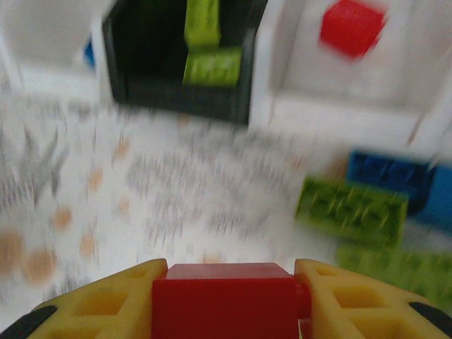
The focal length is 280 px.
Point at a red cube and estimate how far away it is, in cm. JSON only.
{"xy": [351, 27], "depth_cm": 22.1}
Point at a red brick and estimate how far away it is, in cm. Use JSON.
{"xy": [224, 304], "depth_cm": 7.1}
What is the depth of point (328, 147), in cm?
21.8
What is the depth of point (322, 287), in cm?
7.0
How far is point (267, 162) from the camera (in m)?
0.222
